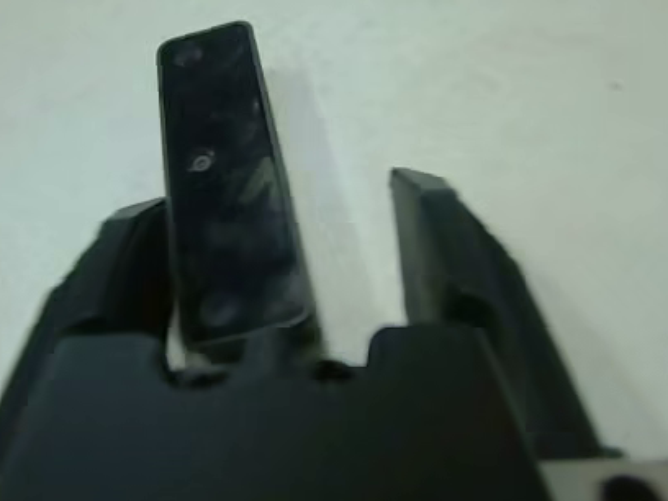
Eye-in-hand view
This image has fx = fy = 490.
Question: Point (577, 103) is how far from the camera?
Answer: ~14.1 centimetres.

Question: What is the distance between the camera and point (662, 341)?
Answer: ~11.5 centimetres.

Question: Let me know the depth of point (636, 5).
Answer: ~15.4 centimetres.

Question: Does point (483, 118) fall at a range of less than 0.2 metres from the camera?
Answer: Yes.

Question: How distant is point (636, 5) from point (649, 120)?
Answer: ~4.4 centimetres.

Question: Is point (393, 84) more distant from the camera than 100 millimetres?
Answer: Yes.

